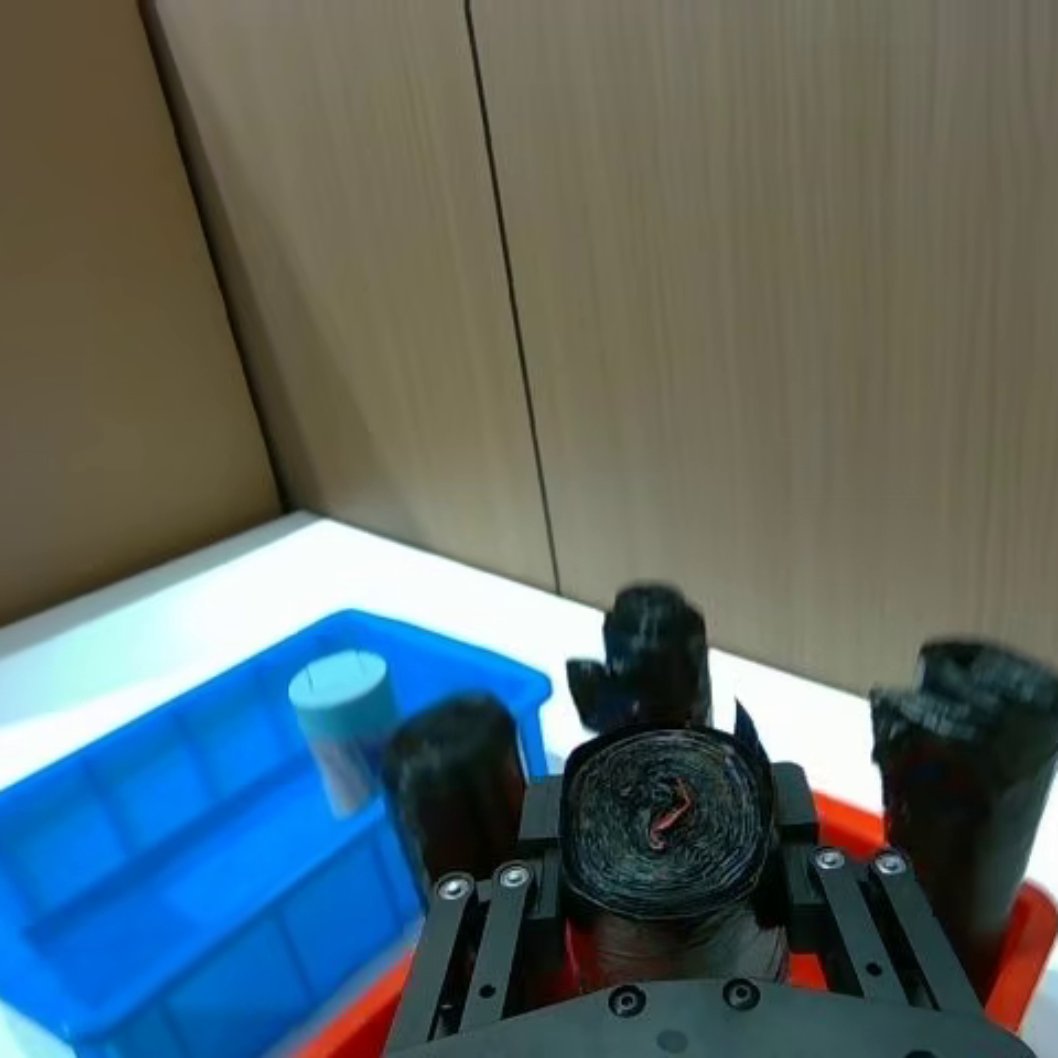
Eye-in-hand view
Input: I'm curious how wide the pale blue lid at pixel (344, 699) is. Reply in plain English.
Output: About 0.047m.
